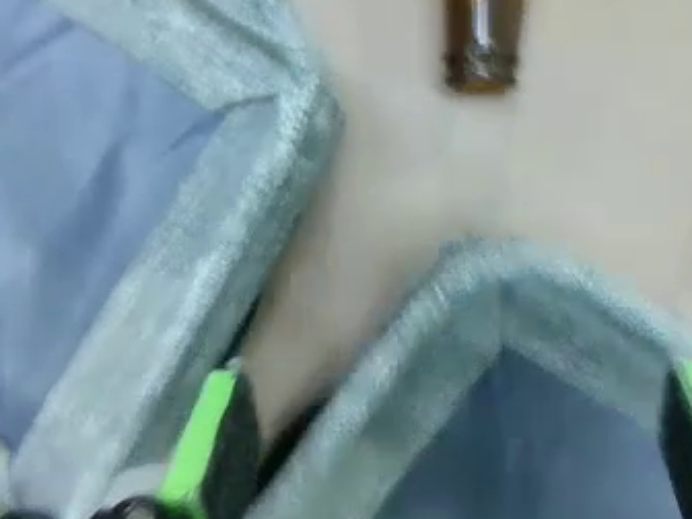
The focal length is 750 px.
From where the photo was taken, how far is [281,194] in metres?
0.194

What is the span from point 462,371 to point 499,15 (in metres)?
0.125

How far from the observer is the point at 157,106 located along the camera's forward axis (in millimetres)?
267

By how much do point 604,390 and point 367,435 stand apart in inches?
3.55

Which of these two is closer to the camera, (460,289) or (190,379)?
(460,289)

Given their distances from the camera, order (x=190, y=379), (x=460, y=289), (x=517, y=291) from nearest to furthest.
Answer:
(x=460, y=289) → (x=190, y=379) → (x=517, y=291)

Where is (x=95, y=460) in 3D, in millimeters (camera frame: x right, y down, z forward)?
(-71, 57, 197)

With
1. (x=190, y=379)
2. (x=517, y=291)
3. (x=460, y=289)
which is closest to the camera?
(x=460, y=289)

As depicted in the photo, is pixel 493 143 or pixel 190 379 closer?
pixel 190 379

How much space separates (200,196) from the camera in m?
0.249

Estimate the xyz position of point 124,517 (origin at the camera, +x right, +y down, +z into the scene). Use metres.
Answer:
(-0.032, 0.037, 0.099)

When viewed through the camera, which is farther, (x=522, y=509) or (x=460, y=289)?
(x=522, y=509)

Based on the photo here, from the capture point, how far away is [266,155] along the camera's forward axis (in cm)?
18.5

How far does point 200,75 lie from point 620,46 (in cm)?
16.1

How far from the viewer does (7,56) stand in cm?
26.8

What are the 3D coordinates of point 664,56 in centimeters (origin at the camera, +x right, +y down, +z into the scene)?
(12.6, -8.0, 27.0)

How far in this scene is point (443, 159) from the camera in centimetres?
27.4

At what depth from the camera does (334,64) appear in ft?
0.897

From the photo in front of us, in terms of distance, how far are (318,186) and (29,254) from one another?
116 millimetres

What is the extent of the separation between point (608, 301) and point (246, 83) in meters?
0.136

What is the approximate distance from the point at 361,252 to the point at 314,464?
4.13 inches

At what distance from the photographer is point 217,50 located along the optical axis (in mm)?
238

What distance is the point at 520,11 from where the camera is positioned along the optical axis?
24.1 cm
